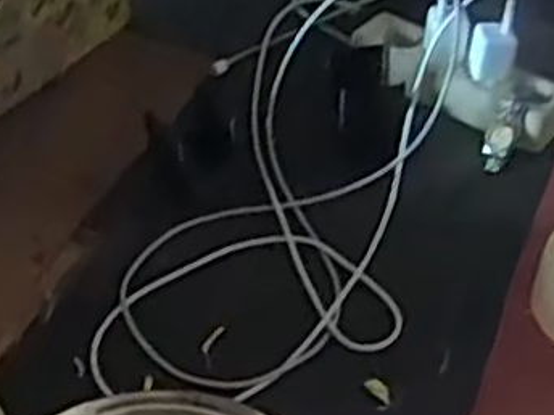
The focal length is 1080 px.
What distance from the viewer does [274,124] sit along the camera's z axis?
0.892m

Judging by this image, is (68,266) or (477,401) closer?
(477,401)

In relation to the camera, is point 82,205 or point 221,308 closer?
point 221,308

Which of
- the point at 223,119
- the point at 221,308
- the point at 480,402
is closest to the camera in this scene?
the point at 480,402

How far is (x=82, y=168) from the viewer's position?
99.6 cm

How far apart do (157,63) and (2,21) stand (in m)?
0.173

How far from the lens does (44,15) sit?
3.150ft

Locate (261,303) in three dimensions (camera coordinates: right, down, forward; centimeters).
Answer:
(-1.2, 7.3, 81.5)

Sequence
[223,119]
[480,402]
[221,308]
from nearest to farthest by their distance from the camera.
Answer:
[480,402]
[221,308]
[223,119]

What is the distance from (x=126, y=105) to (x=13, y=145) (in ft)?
0.404

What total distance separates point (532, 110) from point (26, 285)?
0.456 metres

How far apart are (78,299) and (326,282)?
0.193 metres

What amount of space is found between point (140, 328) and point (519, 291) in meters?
0.289

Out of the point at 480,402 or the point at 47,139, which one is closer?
the point at 480,402

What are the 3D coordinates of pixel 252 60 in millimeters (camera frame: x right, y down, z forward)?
(-24, -142, 1053)

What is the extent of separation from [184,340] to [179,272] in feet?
0.262

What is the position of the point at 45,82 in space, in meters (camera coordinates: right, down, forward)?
(-0.210, -0.113, 0.992)

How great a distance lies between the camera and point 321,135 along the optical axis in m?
0.900

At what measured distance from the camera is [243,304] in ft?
2.666

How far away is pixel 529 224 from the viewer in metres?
0.920

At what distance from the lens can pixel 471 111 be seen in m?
0.961

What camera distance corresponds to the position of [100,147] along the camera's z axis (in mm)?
1014

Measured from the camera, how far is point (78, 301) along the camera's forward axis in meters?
0.835
